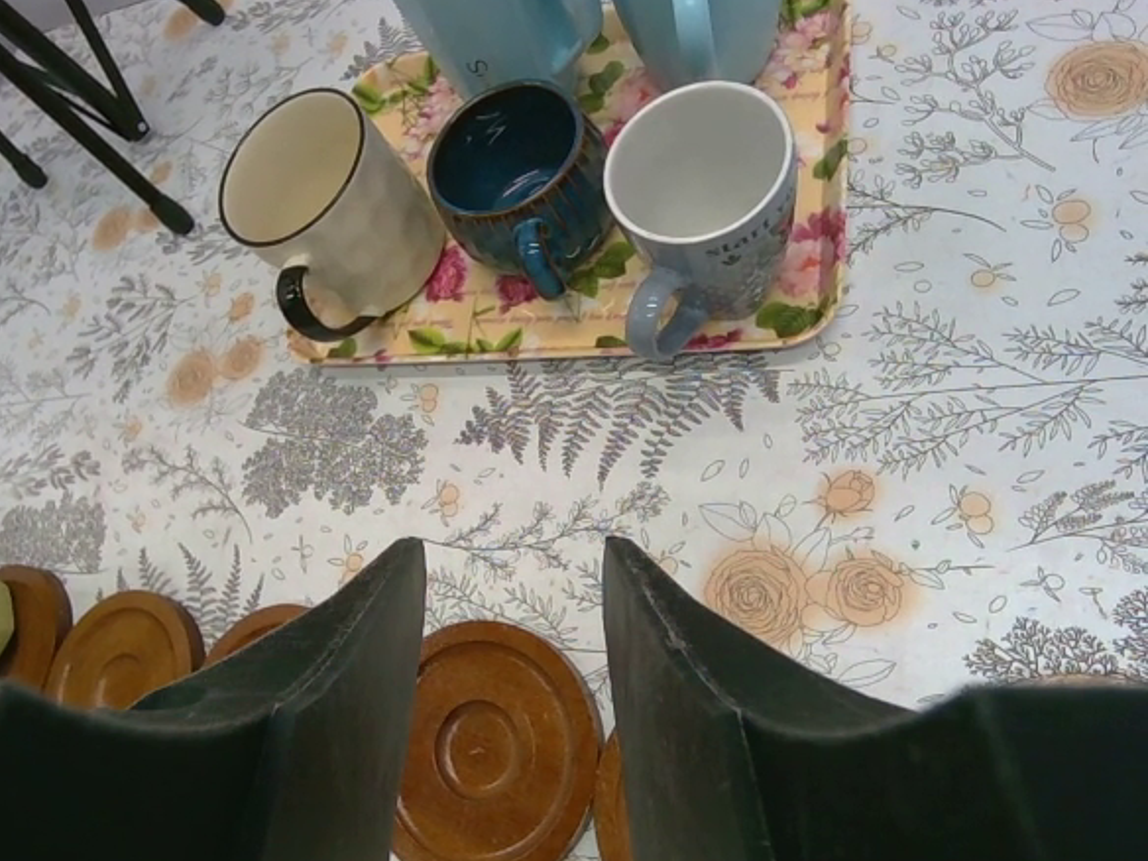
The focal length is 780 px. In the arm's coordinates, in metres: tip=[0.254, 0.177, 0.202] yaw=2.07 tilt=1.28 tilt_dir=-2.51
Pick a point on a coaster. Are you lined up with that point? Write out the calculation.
Coaster: at (494, 803)
Going straight down, the gripper lands at: (707, 668)
Offset right in the picture ≈ -0.092 m
Offset up in the picture ≈ -0.051 m
Picture right, in the arm's axes = (cos(yaw), sin(yaw)) = (cos(2.07), sin(2.07)) = (-0.479, 0.878)
Picture up, in the arm's axes = (-sin(yaw), cos(yaw)) = (-0.878, -0.479)
Move = offset right · picture right + offset up · picture up = -0.092 · (-0.479, 0.878) + (-0.051) · (-0.878, -0.479) = (0.089, -0.056) m
New position = tip + move = (0.254, 0.177) + (0.089, -0.056) = (0.343, 0.121) m
Distance to move = √(0.089² + (-0.056)²) = 0.105 m
Lined up (within 0.02 m)? 0.105 ≥ 0.02, so no
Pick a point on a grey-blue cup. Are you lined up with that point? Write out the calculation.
Grey-blue cup: at (700, 166)
Going straight down, the gripper lands at: (707, 668)
Offset right in the picture ≈ 0.028 m
Offset up in the picture ≈ 0.183 m
Picture right, in the arm's axes = (cos(yaw), sin(yaw)) = (cos(2.07), sin(2.07)) = (-0.479, 0.878)
Picture up, in the arm's axes = (-sin(yaw), cos(yaw)) = (-0.878, -0.479)
Move = offset right · picture right + offset up · picture up = 0.028 · (-0.479, 0.878) + 0.183 · (-0.878, -0.479) = (-0.174, -0.063) m
New position = tip + move = (0.254, 0.177) + (-0.174, -0.063) = (0.080, 0.114) m
Distance to move = √((-0.174)² + (-0.063)²) = 0.185 m
Lined up (within 0.02 m)? 0.185 ≥ 0.02, so no
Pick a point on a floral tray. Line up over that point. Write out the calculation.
Floral tray: at (472, 313)
Going straight down, the gripper lands at: (707, 668)
Offset right in the picture ≈ -0.106 m
Offset up in the picture ≈ 0.186 m
Picture right, in the arm's axes = (cos(yaw), sin(yaw)) = (cos(2.07), sin(2.07)) = (-0.479, 0.878)
Picture up, in the arm's axes = (-sin(yaw), cos(yaw)) = (-0.878, -0.479)
Move = offset right · picture right + offset up · picture up = -0.106 · (-0.479, 0.878) + 0.186 · (-0.878, -0.479) = (-0.113, -0.182) m
New position = tip + move = (0.254, 0.177) + (-0.113, -0.182) = (0.141, -0.005) m
Distance to move = √((-0.113)² + (-0.182)²) = 0.214 m
Lined up before the move (within 0.02 m)? 0.214 ≥ 0.02, so no
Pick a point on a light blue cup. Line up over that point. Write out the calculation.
Light blue cup: at (494, 32)
Going straight down, the gripper lands at: (707, 668)
Offset right in the picture ≈ -0.058 m
Offset up in the picture ≈ 0.286 m
Picture right, in the arm's axes = (cos(yaw), sin(yaw)) = (cos(2.07), sin(2.07)) = (-0.479, 0.878)
Picture up, in the arm's axes = (-sin(yaw), cos(yaw)) = (-0.878, -0.479)
Move = offset right · picture right + offset up · picture up = -0.058 · (-0.479, 0.878) + 0.286 · (-0.878, -0.479) = (-0.223, -0.188) m
New position = tip + move = (0.254, 0.177) + (-0.223, -0.188) = (0.031, -0.011) m
Distance to move = √((-0.223)² + (-0.188)²) = 0.292 m
Lined up before the move (within 0.02 m)? 0.292 ≥ 0.02, so no
